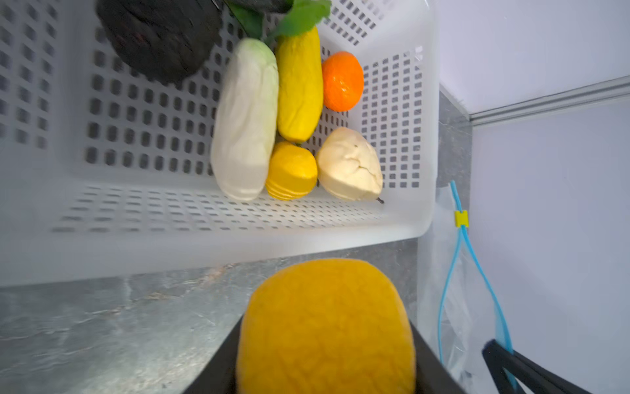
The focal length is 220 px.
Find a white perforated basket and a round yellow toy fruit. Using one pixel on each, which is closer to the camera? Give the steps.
White perforated basket: pixel (115, 203), depth: about 13.1 cm
Round yellow toy fruit: pixel (326, 338), depth: about 6.0 cm
Compare the depths: 6.0 < 13.1
Closer to the camera: round yellow toy fruit
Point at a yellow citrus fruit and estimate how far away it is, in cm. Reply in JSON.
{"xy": [292, 177], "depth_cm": 19.9}
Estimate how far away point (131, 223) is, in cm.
10.7
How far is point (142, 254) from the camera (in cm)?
9.3
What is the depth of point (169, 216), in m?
0.13
